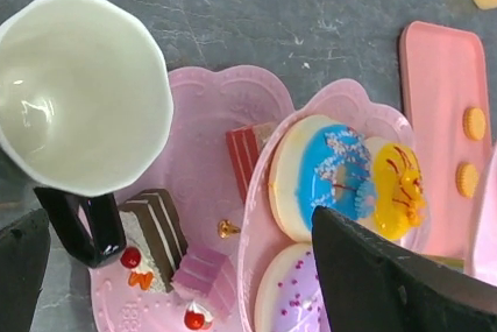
Relative to the gripper's fingertips, which is closer, the purple donut at pixel (300, 308) or the pale mug at pixel (79, 92)?
(a) the purple donut
(b) the pale mug
=> a
The pale mug at pixel (79, 92) is the goal: which vertical direction on screen gets the blue donut at pixel (329, 174) there?
(a) up
(b) down
=> a
Which horizontal direction should the blue donut at pixel (329, 174) be moved so that it is in the centre of the image, not off to one side?
(a) left
(b) right
=> a
